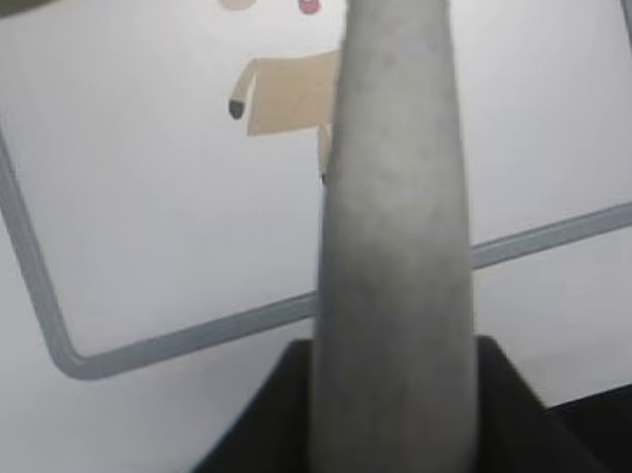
The spot at pixel (251, 120) has a depth from the camera of 285 mm.
For the spot at pixel (284, 30) versus the spot at pixel (350, 423), closer to the camera is the spot at pixel (350, 423).
The spot at pixel (551, 306) appears at a camera distance of 293 mm.
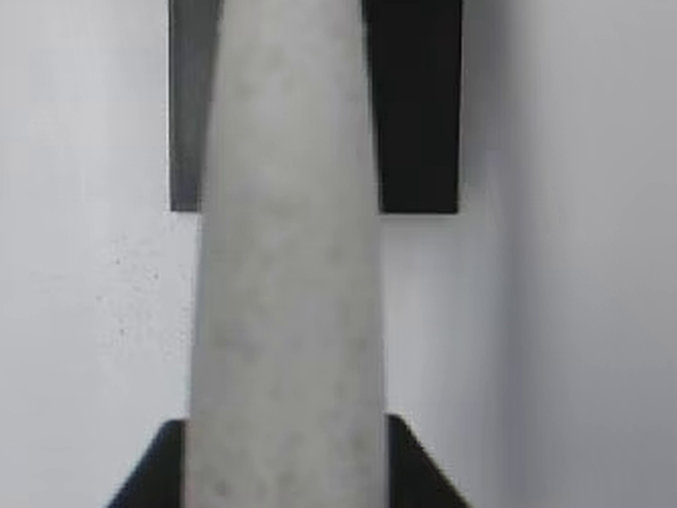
The spot at pixel (45, 185) has a depth from the camera of 275 mm.
The spot at pixel (645, 441) appears at a camera distance of 280 mm.
